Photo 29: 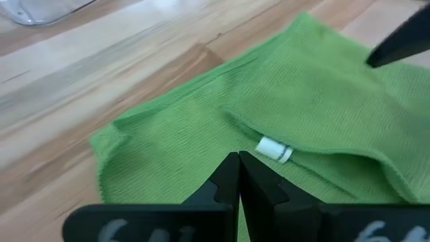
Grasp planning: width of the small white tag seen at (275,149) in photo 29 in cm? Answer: 1.2 cm
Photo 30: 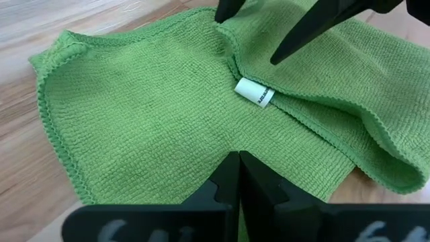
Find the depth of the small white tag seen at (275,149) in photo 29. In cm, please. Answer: 14.8 cm
